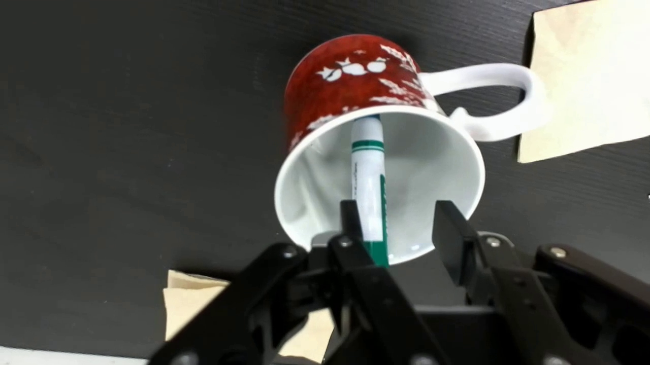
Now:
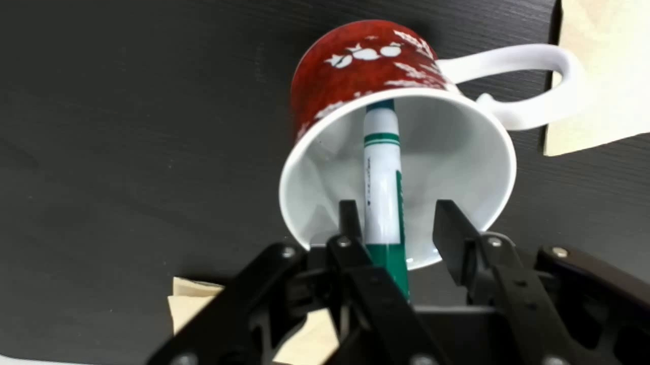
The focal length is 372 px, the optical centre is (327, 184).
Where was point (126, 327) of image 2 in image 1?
[120, 318]
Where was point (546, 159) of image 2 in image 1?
[519, 165]
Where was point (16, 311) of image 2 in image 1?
[13, 301]
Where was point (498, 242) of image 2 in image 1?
on the gripper
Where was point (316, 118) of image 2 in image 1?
[308, 128]
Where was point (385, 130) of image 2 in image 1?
[371, 137]
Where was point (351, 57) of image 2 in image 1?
[341, 71]
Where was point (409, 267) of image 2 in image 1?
[390, 263]
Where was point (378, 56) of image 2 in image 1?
[365, 71]
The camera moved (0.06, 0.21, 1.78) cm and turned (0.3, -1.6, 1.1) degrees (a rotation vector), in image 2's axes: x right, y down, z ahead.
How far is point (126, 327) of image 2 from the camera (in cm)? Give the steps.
Match in image 1: (120, 318)
Lens distortion: small
Without the rotation = (120, 318) rotated by (-0.3, 1.6, -1.1) degrees = (136, 322)
Disparity in x = 136 - 126 = 10 px
Pixels from centre = 136 - 327 = -191 px
Depth = (focal length × move right - pixels from centre × move ahead) / disparity = (372 × 0.06 - (-191) × 1.78) / 10 = (22.32 - (-339.98)) / 10 = 362.3 / 10 = 36.2 cm
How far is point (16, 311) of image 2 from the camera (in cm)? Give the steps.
Match in image 1: (13, 301)
Lens distortion: small
Without the rotation = (13, 301) rotated by (-0.3, 1.6, -1.1) degrees = (32, 306)
Disparity in x = 32 - 16 = 16 px
Pixels from centre = 32 - 327 = -295 px
Depth = (focal length × move right - pixels from centre × move ahead) / disparity = (372 × 0.06 - (-295) × 1.78) / 16 = (22.32 - (-525.1)) / 16 = 547.42 / 16 = 34.2 cm
